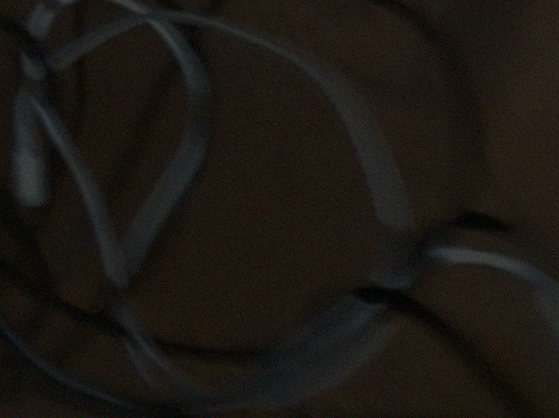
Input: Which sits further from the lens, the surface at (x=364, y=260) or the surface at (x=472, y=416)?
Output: the surface at (x=472, y=416)
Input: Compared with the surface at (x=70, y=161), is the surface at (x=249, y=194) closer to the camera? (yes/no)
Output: no
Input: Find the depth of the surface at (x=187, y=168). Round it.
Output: 0.40 m
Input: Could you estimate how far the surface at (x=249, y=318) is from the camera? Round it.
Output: 0.51 m
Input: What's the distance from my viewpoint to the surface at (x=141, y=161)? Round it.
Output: 0.38 m
